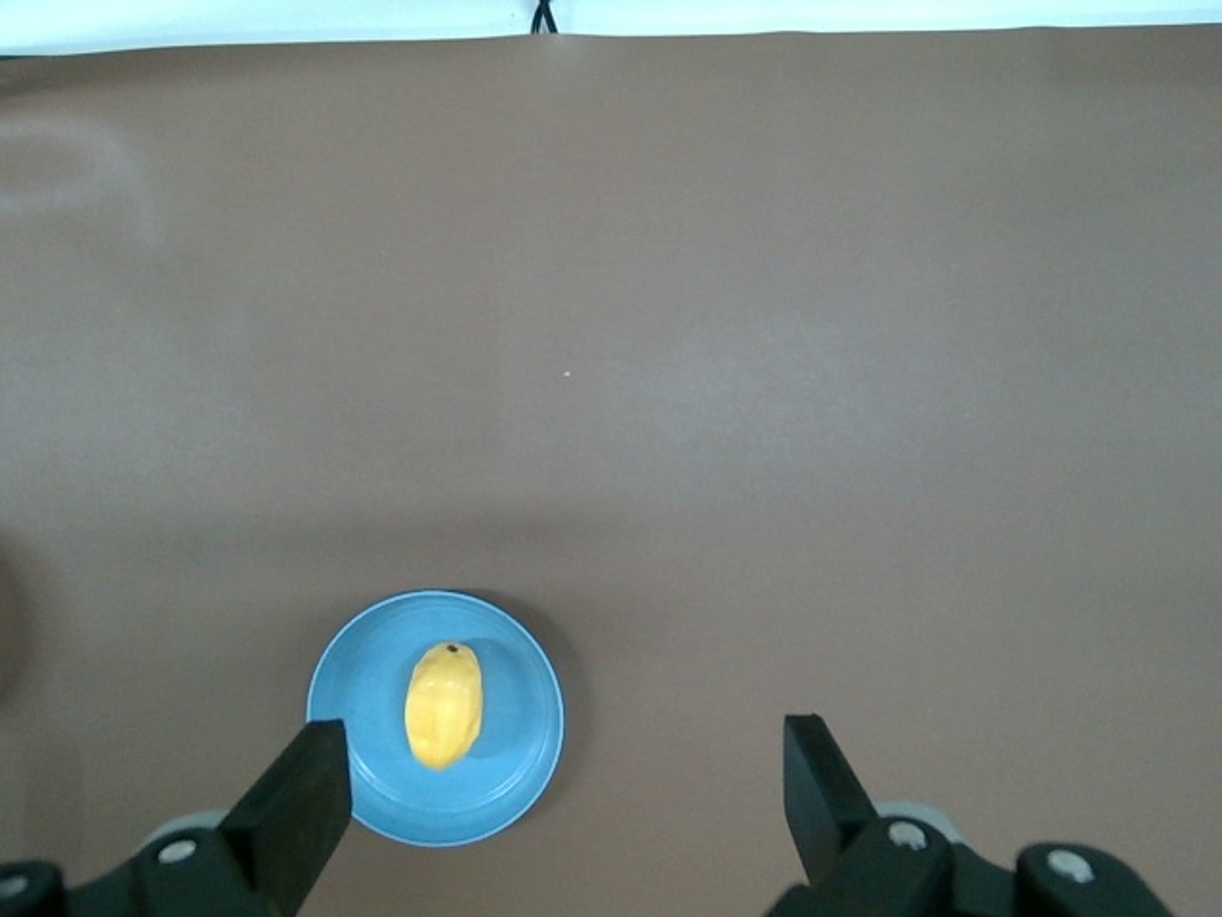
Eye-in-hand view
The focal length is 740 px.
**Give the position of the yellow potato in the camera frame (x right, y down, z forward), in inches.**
(-4.7, 6.9, 20.4)

